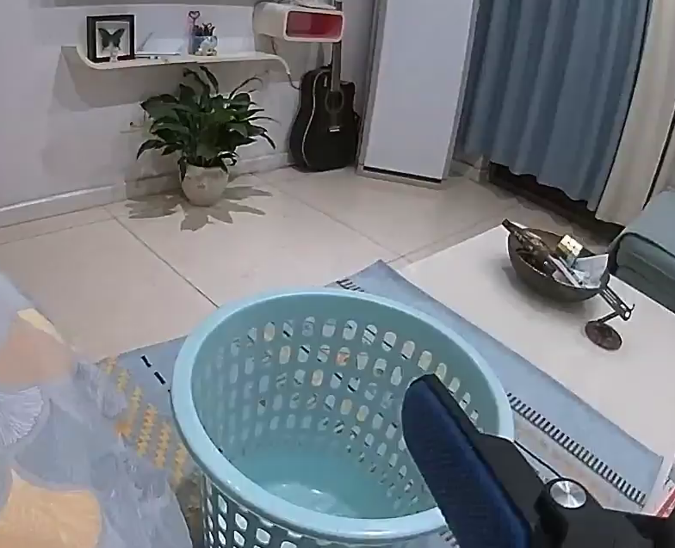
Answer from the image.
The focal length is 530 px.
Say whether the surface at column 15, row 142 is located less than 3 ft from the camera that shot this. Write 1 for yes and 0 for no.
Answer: 0
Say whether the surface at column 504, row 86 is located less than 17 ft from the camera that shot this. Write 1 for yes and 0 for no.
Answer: 1
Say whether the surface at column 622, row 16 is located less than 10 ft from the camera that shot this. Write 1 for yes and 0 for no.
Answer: 1
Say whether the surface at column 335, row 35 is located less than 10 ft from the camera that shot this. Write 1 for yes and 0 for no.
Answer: 1
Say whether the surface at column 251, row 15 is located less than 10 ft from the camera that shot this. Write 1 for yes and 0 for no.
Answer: 1
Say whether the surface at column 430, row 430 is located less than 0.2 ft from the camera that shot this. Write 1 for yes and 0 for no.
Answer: 0
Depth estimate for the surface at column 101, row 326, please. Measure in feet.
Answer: 4.4 ft
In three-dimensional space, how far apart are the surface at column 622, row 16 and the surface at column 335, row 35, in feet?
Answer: 4.7 ft
